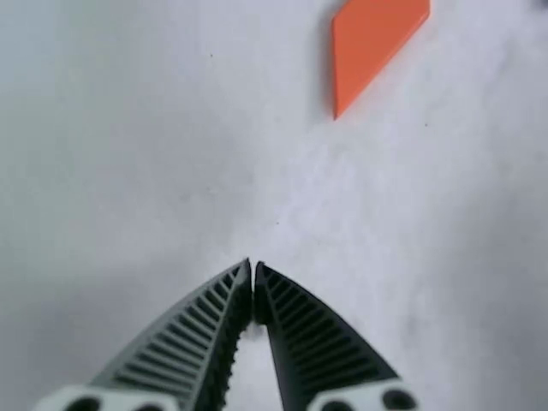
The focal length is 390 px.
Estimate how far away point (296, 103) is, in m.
0.15
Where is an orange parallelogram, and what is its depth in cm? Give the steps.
Location: (377, 43)
Opposite edges: (333, 15), (387, 63)
Size in pixels = sqrt((387 - 333)^2 + (63 - 15)^2) = 72 px
Real size ≈ 2.5 cm
Distance from the camera = focal length * real size / size in pixels = 390 * 2.5 / 72 = 13.5 cm
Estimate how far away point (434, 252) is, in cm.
14.8
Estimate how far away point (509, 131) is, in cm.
14.4
